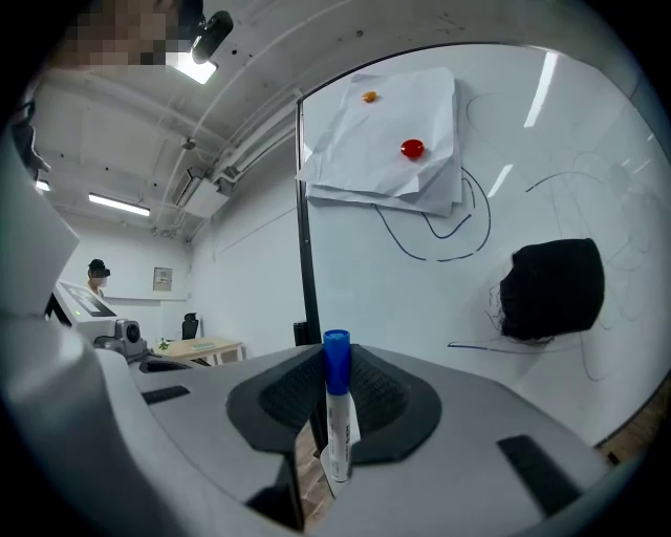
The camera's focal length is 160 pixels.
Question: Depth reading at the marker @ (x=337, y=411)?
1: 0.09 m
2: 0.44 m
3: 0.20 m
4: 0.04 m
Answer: 1

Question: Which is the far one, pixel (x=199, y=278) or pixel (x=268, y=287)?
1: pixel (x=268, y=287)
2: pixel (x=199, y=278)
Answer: 2

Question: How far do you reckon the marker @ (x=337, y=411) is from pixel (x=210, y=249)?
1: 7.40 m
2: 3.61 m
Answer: 2

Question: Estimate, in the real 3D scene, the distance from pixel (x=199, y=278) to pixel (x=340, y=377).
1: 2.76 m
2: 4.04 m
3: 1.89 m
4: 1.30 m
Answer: 2

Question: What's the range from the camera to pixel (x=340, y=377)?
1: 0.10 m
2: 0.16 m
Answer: 1

